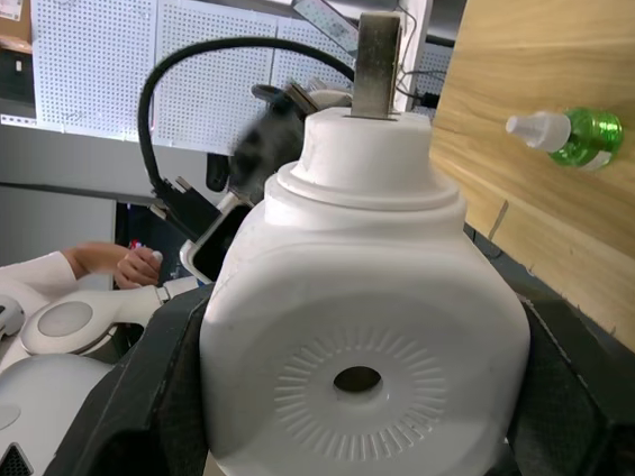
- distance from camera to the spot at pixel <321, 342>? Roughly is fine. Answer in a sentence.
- The spot at pixel <321, 342> has a depth from the camera of 3 inches.
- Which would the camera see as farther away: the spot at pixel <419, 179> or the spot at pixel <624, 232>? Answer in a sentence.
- Ranking the spot at pixel <419, 179> and the spot at pixel <624, 232> by depth, the farther comes out as the spot at pixel <624, 232>.
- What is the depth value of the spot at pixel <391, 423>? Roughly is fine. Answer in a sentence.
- Along the camera's viewing axis, the spot at pixel <391, 423> is 3 inches out.
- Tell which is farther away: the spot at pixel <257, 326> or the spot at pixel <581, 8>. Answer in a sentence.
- When the spot at pixel <257, 326> and the spot at pixel <581, 8> are compared by camera distance, the farther is the spot at pixel <581, 8>.
